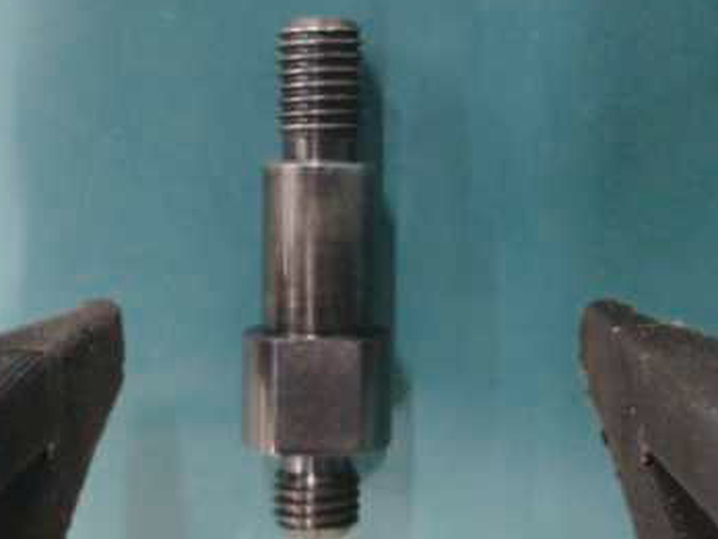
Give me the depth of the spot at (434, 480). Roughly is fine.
186mm
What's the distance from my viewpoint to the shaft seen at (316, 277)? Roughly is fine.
168mm
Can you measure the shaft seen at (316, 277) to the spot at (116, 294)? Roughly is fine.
32mm
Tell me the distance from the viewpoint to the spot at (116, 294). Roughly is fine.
184mm
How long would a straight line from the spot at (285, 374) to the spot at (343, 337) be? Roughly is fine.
9mm
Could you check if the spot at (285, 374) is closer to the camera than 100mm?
no
